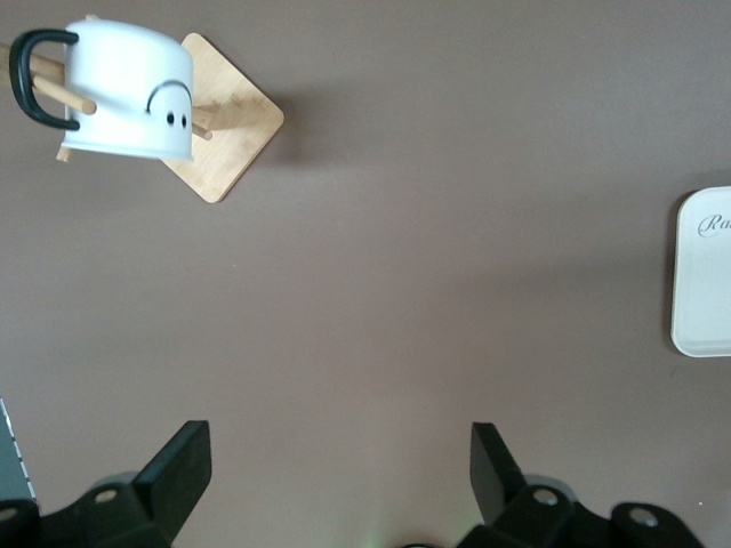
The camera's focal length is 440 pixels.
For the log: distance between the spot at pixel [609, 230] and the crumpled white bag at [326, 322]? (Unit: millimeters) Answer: No crumpled white bag in view.
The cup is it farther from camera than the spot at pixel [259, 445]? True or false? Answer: False.
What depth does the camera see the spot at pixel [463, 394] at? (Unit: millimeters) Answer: Approx. 638 mm.
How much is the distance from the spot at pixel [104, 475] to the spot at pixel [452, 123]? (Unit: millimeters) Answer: Approx. 783 mm.
